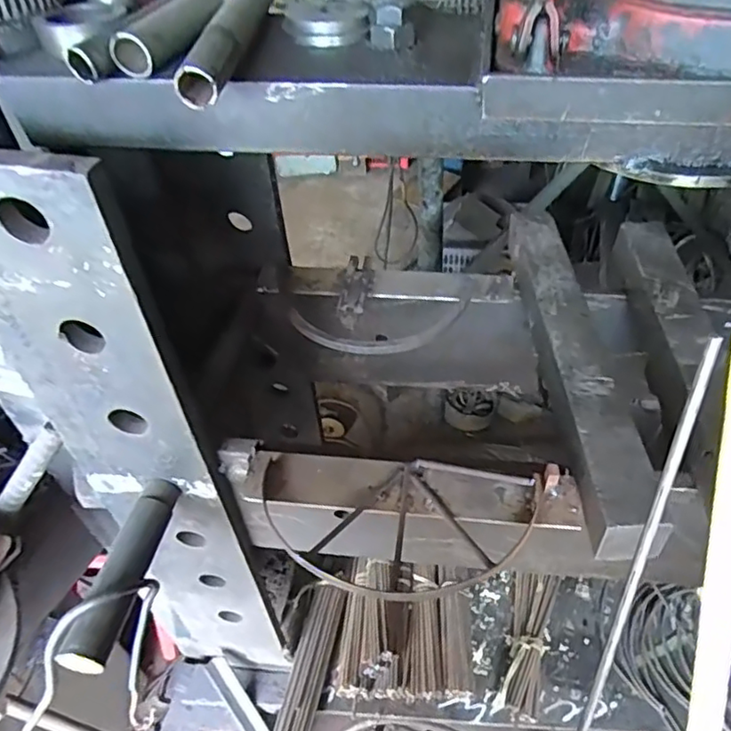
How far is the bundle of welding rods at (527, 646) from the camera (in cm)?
96.9
